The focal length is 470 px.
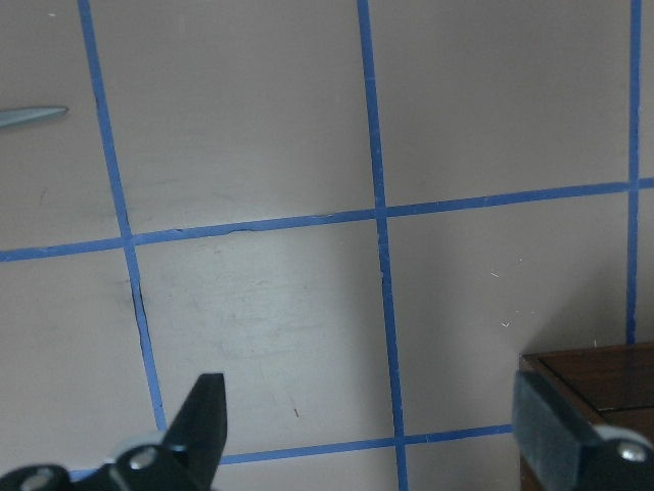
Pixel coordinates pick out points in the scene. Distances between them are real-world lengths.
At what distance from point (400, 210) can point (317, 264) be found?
0.309 feet

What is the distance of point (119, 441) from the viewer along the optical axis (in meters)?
0.48

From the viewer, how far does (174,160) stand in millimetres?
436

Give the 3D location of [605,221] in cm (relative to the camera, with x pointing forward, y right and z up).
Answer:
(45.4, 26.4, 2.2)

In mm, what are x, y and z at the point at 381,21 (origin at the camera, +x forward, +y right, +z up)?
(423, 45, 199)

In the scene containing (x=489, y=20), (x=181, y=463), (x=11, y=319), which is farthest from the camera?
(x=11, y=319)

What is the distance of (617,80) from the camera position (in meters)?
0.44

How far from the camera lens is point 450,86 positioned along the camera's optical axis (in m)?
0.43

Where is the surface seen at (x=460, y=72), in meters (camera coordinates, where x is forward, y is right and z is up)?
(0.431, 0.118, 0.157)

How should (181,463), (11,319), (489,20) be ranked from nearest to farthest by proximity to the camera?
(181,463) → (489,20) → (11,319)

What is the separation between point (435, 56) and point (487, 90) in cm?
5.7

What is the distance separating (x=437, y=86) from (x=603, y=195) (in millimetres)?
191

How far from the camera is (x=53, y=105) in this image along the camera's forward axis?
427 mm

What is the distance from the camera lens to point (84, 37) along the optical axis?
418 mm

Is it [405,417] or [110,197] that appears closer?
[110,197]

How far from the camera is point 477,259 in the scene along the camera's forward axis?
1.500ft

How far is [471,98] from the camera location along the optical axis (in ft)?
1.43

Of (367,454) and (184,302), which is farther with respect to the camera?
(367,454)

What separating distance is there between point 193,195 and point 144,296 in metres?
0.11

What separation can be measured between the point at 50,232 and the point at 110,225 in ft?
0.19

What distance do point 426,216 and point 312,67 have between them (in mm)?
173

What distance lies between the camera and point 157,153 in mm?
435

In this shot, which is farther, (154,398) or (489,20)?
(154,398)
